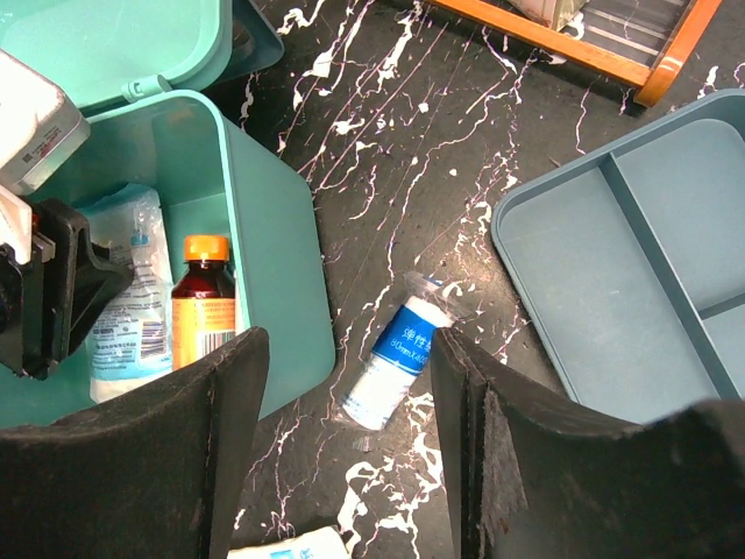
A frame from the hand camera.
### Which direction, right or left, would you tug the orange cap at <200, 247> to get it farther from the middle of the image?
left

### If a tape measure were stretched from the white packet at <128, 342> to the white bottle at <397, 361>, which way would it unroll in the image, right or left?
right

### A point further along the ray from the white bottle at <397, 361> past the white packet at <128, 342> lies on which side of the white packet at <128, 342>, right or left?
left

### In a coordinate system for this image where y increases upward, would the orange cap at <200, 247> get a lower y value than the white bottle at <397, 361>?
no

